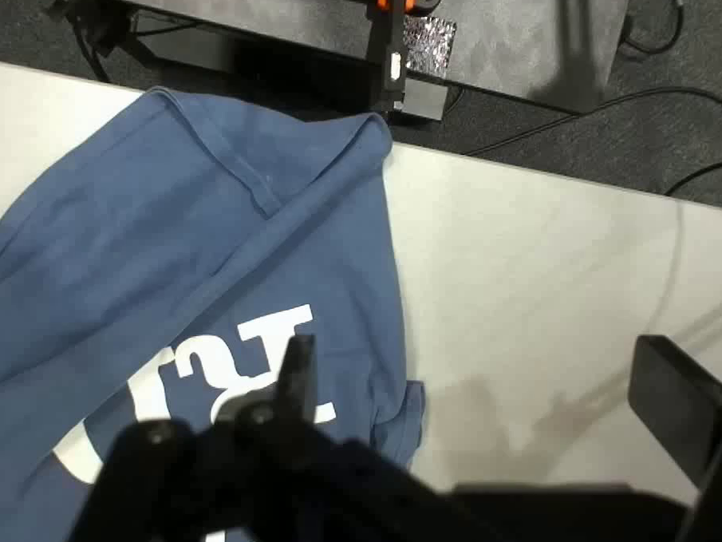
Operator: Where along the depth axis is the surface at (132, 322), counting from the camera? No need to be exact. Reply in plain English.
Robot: Close to 50 cm.
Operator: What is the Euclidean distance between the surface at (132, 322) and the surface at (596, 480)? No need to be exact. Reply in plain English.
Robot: Straight line: 46 cm.
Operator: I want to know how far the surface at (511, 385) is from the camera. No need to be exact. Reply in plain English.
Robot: Depth: 54 cm.
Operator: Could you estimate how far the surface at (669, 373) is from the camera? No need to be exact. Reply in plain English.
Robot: Around 14 cm.
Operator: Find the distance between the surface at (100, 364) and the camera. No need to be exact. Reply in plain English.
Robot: Approximately 49 cm.
